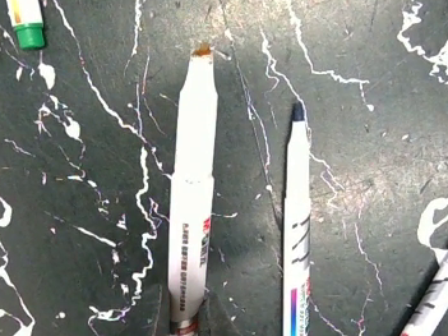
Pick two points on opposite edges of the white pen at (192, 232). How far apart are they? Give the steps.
Physical size ≈ 1.0 cm
Opposite edges: (169, 231), (209, 234)
Apparent size = √((209 − 169)² + (234 − 231)²) = 40 px
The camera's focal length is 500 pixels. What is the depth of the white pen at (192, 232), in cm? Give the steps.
Depth = focal length × physical size ÷ apparent size = 500 × 1.0 ÷ 40 = 12.5 cm
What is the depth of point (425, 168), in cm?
19.2
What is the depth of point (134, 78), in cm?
18.7
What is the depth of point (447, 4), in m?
0.173
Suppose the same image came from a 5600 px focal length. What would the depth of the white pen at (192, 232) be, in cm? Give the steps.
Depth = focal length × physical size ÷ apparent size = 5600 × 1.0 ÷ 40 = 140.0 cm
